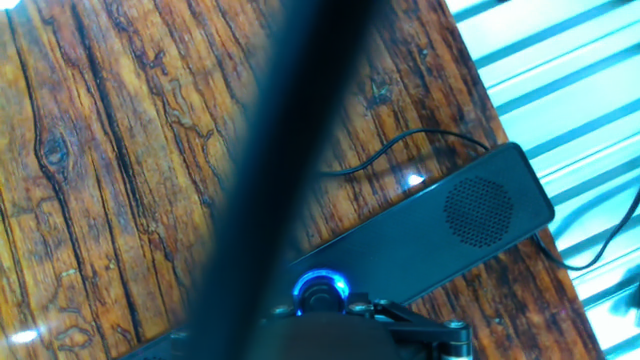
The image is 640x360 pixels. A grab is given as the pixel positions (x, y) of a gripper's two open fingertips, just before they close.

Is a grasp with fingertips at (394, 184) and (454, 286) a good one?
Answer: Yes

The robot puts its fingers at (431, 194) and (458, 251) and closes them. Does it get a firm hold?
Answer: No

